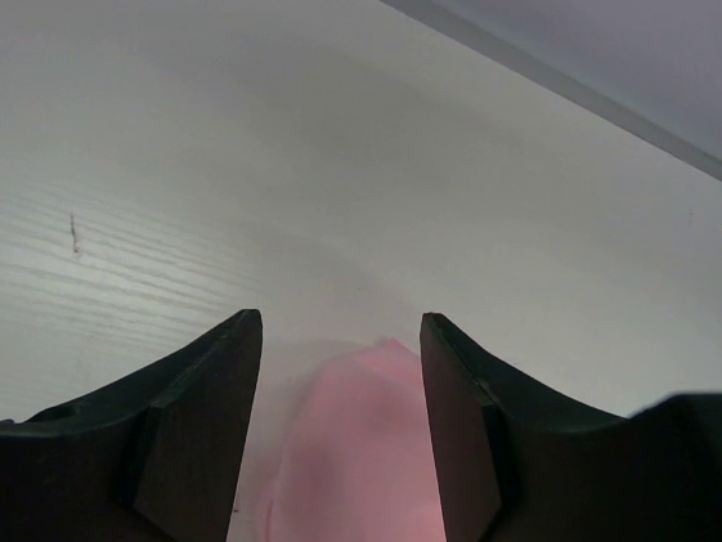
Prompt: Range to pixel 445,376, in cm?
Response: 10.9 centimetres

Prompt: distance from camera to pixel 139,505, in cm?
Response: 7.0 centimetres

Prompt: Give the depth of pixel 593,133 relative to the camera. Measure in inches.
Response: 13.7 inches

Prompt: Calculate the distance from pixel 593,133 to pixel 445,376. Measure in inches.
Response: 11.9 inches

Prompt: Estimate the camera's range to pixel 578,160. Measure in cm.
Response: 33.6 centimetres

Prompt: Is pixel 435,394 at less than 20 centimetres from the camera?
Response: yes

